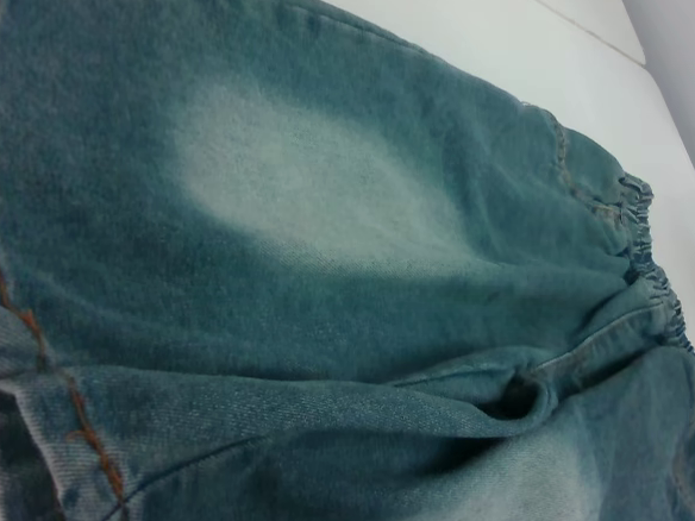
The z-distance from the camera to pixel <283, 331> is 26.4cm.
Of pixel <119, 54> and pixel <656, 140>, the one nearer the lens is pixel <119, 54>.
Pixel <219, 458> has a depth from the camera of 20.3cm.
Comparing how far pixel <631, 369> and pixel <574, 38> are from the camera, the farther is pixel <574, 38>.
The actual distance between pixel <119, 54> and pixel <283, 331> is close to 11.4cm.
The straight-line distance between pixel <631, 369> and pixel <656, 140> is 42.4cm.
